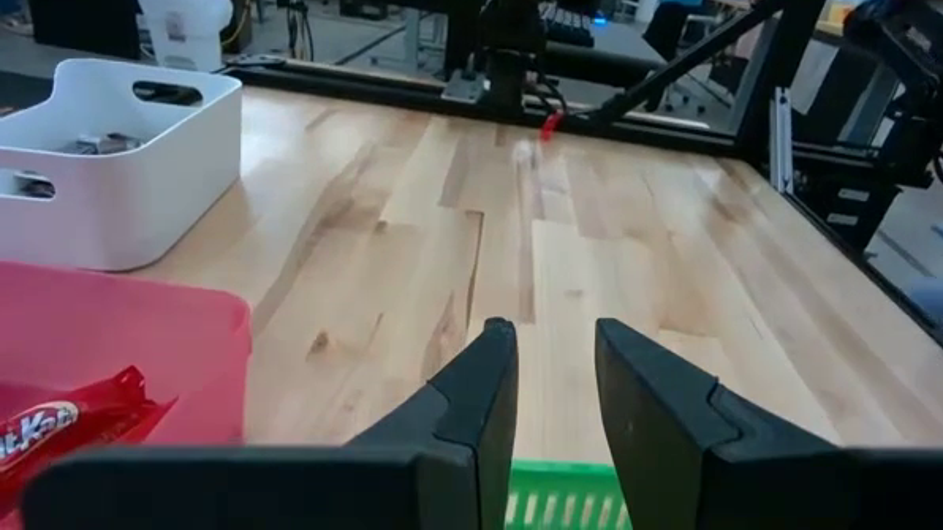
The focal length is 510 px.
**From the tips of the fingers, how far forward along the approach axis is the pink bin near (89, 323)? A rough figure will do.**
Around 4 in to go.

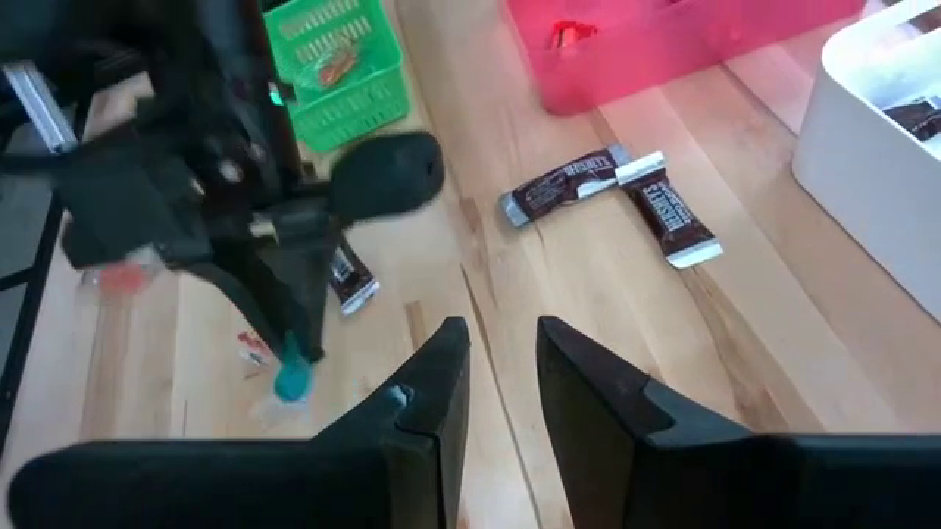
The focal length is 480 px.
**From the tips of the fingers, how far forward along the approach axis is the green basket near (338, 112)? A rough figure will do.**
Around 11 in to go.

